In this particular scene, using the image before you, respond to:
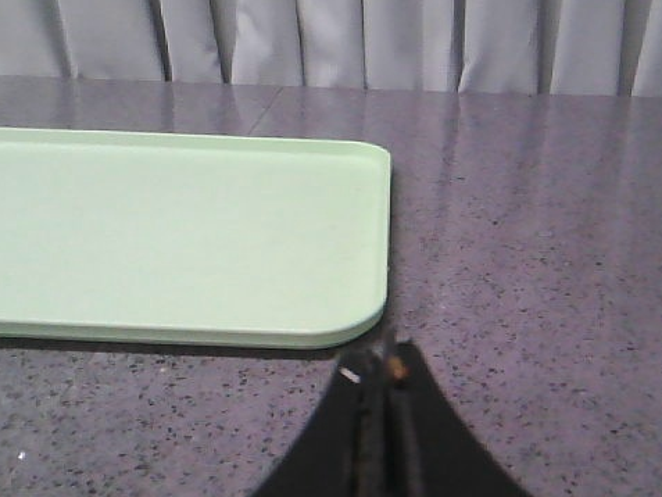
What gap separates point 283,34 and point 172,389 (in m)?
0.53

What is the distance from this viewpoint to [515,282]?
1.122 feet

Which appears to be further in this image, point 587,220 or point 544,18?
point 544,18

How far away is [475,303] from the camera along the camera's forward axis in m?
0.32

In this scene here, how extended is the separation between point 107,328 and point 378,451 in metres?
0.22

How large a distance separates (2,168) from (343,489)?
475mm

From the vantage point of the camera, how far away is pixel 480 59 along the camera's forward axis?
2.298 ft

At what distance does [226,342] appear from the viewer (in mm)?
286

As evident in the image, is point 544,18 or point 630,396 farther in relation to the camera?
point 544,18

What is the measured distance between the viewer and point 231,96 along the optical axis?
694mm

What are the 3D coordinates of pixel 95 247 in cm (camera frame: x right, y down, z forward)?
(-12.5, -0.1, 37.4)

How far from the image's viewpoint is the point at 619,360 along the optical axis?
11.09 inches

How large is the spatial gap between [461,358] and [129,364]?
13.4 centimetres

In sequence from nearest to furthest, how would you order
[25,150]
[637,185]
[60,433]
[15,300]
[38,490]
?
[38,490], [60,433], [15,300], [637,185], [25,150]

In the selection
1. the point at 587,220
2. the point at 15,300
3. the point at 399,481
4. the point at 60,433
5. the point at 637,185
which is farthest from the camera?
the point at 637,185

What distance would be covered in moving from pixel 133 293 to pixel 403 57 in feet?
1.56

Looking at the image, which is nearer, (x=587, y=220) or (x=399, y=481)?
(x=399, y=481)

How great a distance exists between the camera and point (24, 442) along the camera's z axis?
0.798 feet

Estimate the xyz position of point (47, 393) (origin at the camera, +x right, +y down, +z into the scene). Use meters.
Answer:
(-0.105, 0.054, 0.266)

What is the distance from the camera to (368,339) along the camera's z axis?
29.6 centimetres

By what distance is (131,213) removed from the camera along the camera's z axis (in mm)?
416

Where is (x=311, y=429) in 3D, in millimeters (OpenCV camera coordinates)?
(-2, 23, 88)

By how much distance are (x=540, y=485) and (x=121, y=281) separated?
0.710 ft
